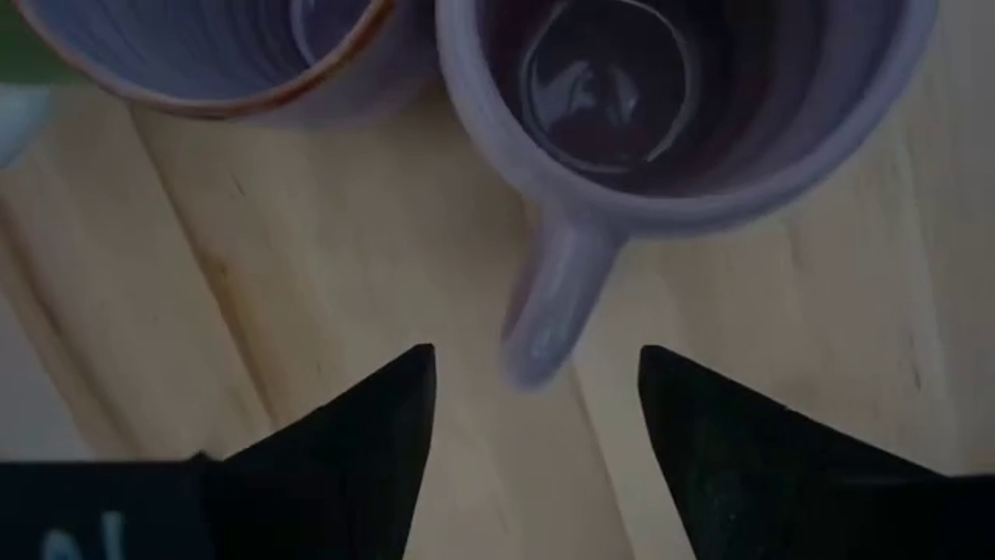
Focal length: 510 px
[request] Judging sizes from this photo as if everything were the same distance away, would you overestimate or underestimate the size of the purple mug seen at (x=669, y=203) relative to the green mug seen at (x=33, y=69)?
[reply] overestimate
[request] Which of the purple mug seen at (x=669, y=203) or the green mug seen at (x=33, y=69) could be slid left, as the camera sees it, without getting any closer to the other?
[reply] the green mug
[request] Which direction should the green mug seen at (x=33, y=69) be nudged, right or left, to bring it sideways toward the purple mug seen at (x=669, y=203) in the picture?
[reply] right
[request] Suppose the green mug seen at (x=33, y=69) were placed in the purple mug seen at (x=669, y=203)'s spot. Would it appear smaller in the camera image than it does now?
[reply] no
